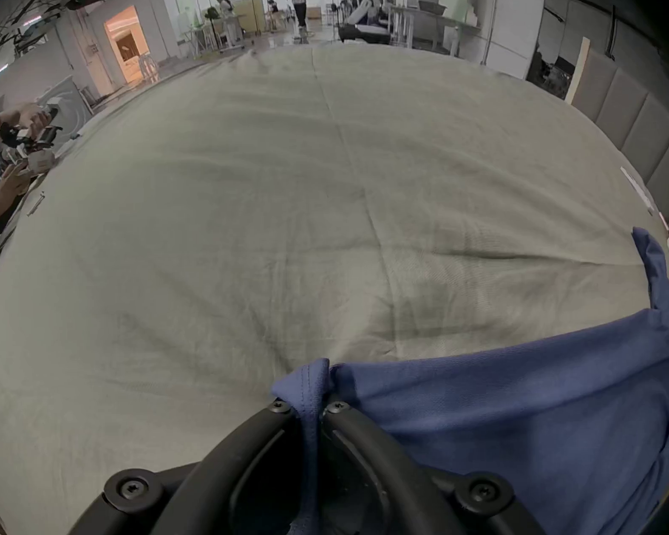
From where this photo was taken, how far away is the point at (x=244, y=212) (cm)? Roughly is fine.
Approximately 14 centimetres
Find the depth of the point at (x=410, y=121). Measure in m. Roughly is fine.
Approximately 0.20 metres
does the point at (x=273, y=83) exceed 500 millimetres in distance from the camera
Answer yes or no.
No
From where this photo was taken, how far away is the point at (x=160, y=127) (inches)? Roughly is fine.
Approximately 9 inches
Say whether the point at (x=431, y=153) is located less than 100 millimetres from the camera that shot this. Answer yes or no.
No
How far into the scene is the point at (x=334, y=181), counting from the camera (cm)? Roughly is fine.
Approximately 15 centimetres
